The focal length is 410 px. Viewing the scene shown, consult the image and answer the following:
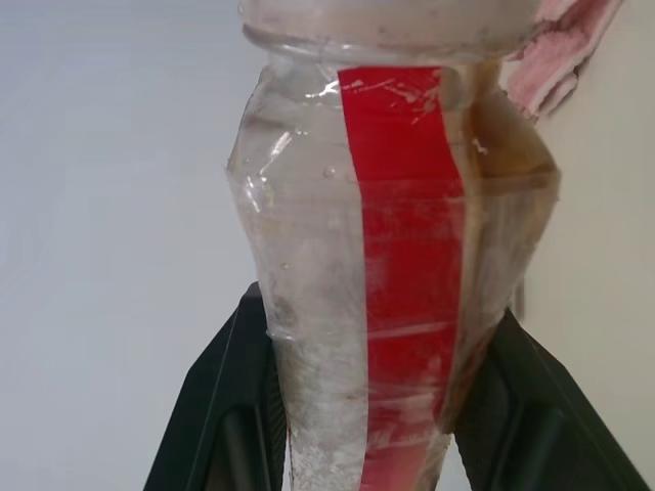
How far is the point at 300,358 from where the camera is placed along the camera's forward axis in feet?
0.221

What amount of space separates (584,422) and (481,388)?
0.015 m

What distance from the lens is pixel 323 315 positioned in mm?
62

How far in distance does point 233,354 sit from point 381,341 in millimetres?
24

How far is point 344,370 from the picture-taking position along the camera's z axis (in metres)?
0.066

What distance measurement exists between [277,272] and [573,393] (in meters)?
0.050

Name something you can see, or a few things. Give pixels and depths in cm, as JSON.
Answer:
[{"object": "bottle", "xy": [394, 277], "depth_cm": 5.8}]

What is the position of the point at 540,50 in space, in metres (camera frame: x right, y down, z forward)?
(0.220, -0.204, 0.415)

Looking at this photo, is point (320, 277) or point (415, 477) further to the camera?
point (415, 477)

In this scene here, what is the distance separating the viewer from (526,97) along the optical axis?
1.424 ft

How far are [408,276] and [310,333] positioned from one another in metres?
0.018

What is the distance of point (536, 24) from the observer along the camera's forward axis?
1.301ft

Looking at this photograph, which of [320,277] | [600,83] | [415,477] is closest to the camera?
[320,277]

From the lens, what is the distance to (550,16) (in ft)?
1.236

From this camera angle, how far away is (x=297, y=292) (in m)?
0.062

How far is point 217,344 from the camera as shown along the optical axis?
0.224ft

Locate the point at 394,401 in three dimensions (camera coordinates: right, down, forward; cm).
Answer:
(1.1, 2.6, 6.8)

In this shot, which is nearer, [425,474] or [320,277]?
[320,277]
